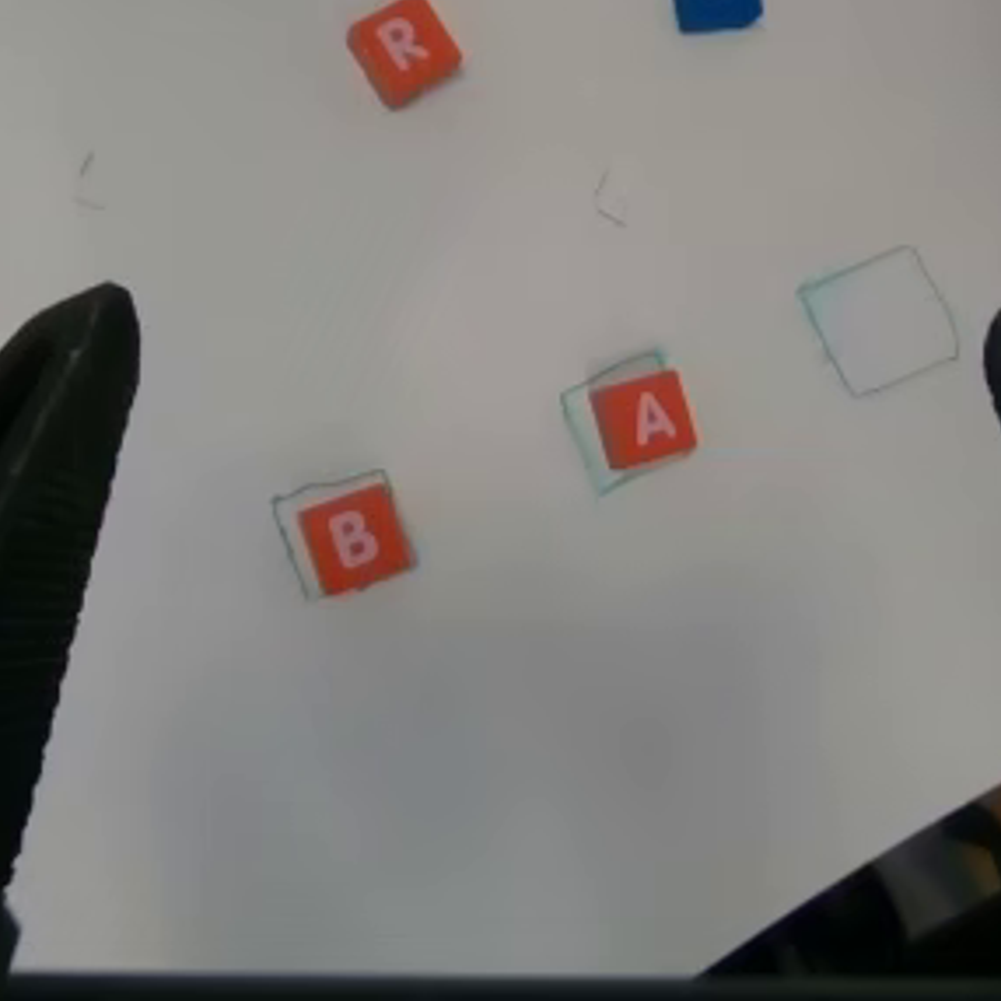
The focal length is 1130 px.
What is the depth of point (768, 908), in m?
0.41
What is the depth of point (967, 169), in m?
0.47
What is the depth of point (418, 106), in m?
0.41
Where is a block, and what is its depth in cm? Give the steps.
Pixel: (404, 50)
Opposite edges: (382, 12), (429, 89)
Apparent size = √((429 - 382)² + (89 - 12)²) = 90 px
True size ≈ 3.2 cm
Depth = focal length · true size / apparent size = 1130 · 3.2 / 90 = 40.2 cm
